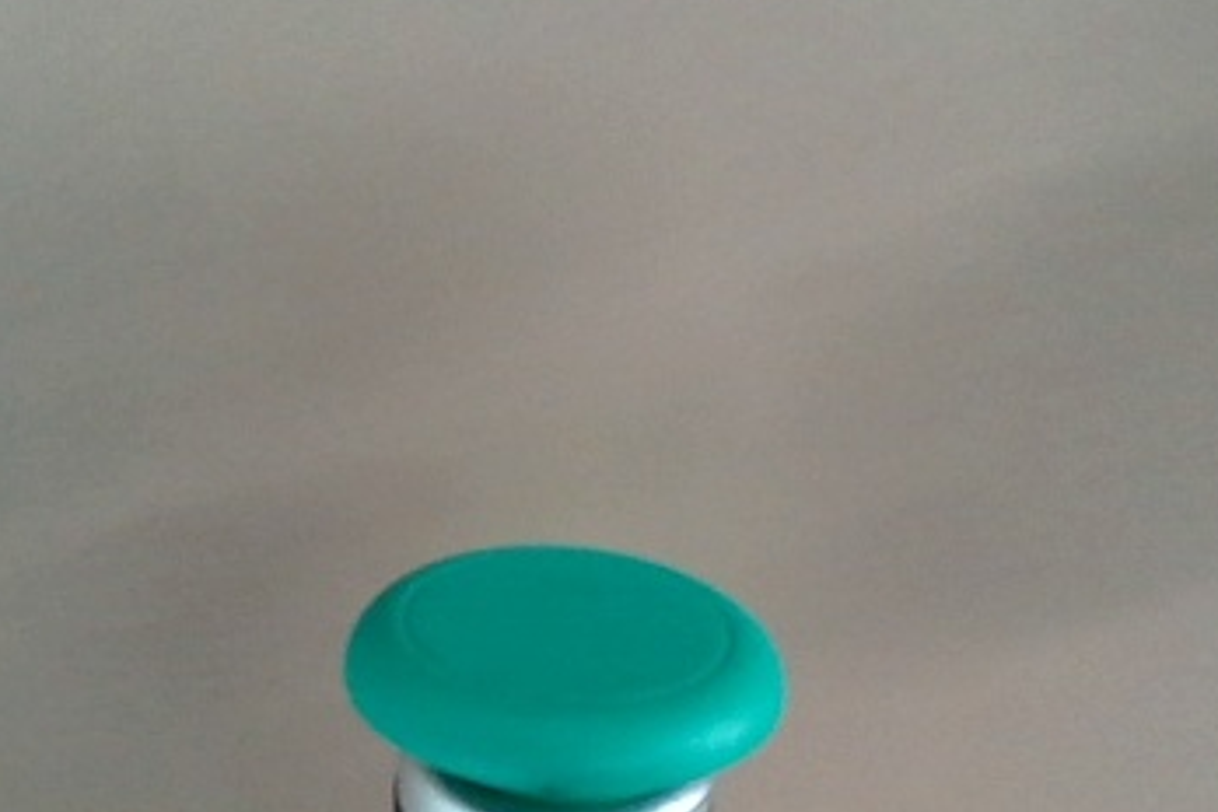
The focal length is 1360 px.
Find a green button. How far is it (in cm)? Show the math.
Pixel: (533, 670)
Opposite edges: (348, 675), (782, 675)
Size in pixels = 782 - 348 = 434 px
Physical size ≈ 3.8 cm
Depth = focal length * physical size / size in pixels = 1360 * 3.8 / 434 = 11.9 cm
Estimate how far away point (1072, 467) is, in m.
0.24
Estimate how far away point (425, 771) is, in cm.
11.8
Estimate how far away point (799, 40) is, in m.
0.20
